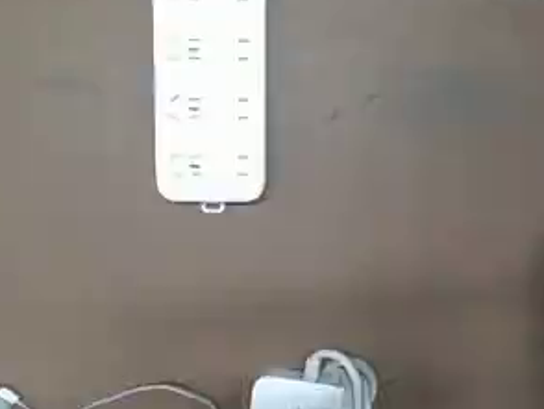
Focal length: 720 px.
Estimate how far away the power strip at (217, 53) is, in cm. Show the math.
True size ≈ 7.9 cm
Endpoints: (154, 53), (263, 53)
Size in the image = 263 - 154 = 109 px
Distance from the camera = focal length · true size / size in the image = 720 · 7.9 / 109 = 52.2 cm
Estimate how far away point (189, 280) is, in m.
0.57
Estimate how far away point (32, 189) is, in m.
0.55
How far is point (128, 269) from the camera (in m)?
0.57
